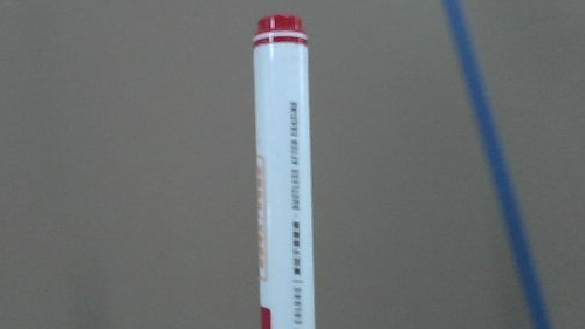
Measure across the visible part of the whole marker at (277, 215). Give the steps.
Actual size ≈ 1.4 cm
Edges: (257, 216), (311, 215)
Size in pixels = √((311 − 257)² + (216 − 215)²) = 54 px
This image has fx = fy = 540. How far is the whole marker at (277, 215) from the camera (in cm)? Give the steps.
Depth = focal length × actual size ÷ size in pixels = 540 × 1.4 ÷ 54 = 14.0 cm
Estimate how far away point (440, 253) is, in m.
0.301
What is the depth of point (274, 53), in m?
0.138
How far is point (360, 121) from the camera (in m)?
0.308
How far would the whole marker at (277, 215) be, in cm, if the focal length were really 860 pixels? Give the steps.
Depth = focal length × actual size ÷ size in pixels = 860 × 1.4 ÷ 54 = 22.3 cm
